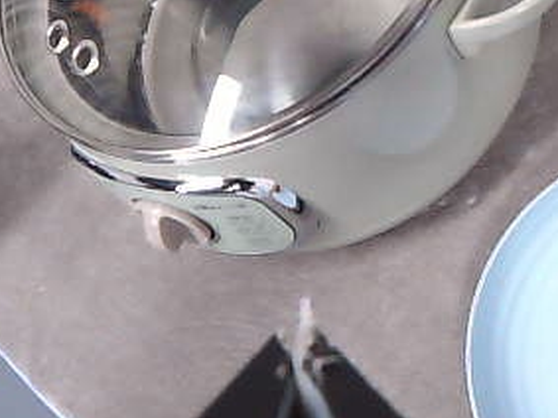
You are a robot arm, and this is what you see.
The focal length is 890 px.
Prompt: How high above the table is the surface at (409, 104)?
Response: 104 mm

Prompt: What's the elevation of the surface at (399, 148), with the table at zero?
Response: 83 mm

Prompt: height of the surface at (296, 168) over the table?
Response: 109 mm

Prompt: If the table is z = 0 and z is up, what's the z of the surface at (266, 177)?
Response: 109 mm

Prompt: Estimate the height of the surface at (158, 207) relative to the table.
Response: 104 mm

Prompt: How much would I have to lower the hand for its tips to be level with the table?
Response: 292 mm

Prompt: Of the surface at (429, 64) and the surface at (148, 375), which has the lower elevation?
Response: the surface at (148, 375)

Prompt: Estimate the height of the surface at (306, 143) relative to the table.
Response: 122 mm

